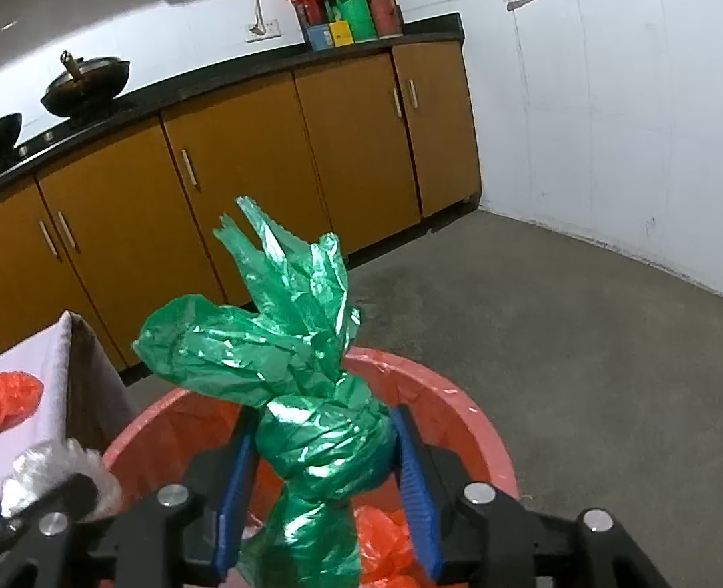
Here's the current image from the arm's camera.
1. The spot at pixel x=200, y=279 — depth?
The camera is 1153 mm from the spot at pixel x=200, y=279.
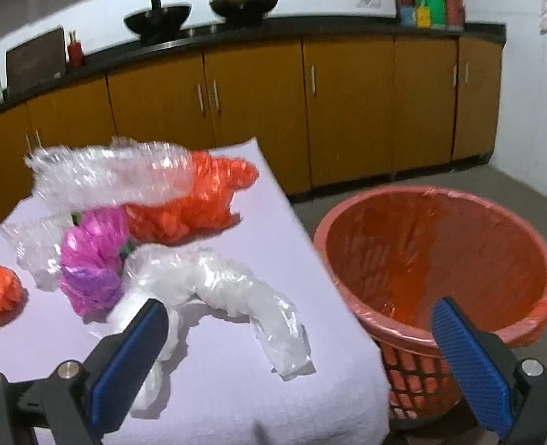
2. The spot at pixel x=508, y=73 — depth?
The camera is 1223 mm from the spot at pixel x=508, y=73.
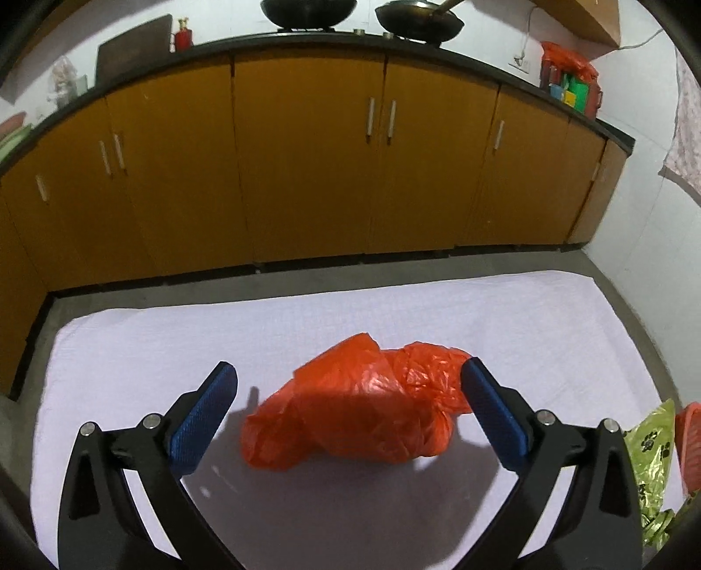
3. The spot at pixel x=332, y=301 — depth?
The camera is 204 mm from the spot at pixel x=332, y=301.
